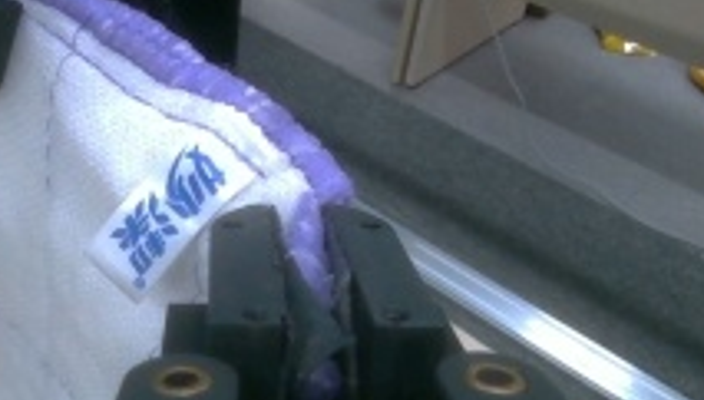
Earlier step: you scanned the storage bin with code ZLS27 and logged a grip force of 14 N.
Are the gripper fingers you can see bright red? No, they're black.
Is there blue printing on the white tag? Yes, there is.
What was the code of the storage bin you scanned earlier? The storage bin's code was ZLS27.
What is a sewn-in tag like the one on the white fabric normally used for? It normally shows the brand or gives information about the product.
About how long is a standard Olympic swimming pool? A standard Olympic swimming pool is 50 metres long.
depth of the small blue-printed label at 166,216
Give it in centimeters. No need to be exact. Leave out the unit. 10
